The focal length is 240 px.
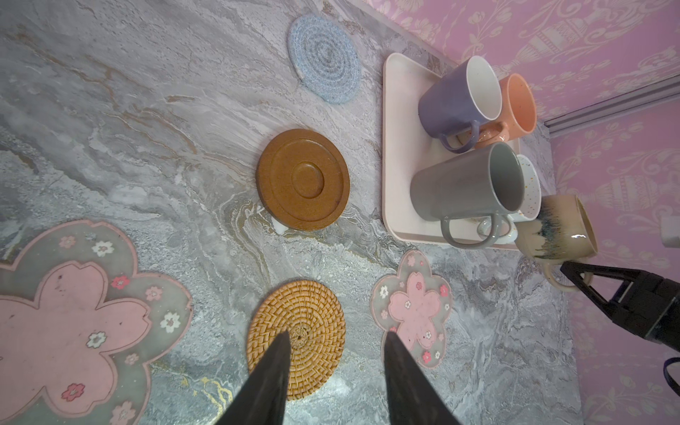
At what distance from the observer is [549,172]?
2.051 feet

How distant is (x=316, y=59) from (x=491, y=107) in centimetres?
26.4

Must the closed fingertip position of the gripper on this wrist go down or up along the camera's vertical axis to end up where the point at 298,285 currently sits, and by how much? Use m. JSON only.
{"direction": "down", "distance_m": 0.026}

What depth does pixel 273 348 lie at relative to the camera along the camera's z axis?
0.271 ft

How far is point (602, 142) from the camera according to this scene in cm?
60.8

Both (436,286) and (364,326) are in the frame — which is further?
(436,286)

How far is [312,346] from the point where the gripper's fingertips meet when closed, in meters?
0.182

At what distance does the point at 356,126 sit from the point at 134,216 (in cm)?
25.9

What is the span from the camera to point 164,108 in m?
0.219

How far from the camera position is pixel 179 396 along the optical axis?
19.8 centimetres

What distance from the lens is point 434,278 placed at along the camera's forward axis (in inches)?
14.25

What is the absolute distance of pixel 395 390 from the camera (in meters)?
0.077

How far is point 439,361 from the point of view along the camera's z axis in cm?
34.7

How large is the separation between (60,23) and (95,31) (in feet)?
0.067

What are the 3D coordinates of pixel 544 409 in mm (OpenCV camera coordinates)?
(407, 370, 469)

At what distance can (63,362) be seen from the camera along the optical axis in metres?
0.169

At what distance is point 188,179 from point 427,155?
33.4 centimetres

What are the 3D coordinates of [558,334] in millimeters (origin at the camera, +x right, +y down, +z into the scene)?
(495, 264, 534)

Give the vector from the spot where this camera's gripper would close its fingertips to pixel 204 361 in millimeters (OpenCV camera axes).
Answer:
(-116, 75, 116)

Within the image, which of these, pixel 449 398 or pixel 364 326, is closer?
pixel 364 326

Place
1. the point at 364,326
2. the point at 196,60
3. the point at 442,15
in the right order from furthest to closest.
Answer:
the point at 442,15
the point at 364,326
the point at 196,60

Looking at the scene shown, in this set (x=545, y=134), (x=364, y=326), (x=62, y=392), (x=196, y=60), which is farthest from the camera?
(x=545, y=134)

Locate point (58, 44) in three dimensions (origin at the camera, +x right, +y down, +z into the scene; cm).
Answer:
(-22.1, -12.2, 18.9)

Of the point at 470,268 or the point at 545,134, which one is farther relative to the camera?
the point at 545,134

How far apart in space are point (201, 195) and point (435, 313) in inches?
13.36

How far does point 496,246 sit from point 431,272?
0.579 ft

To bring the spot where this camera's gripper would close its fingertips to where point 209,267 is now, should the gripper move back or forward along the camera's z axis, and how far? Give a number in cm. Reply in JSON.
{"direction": "forward", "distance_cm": 12.7}
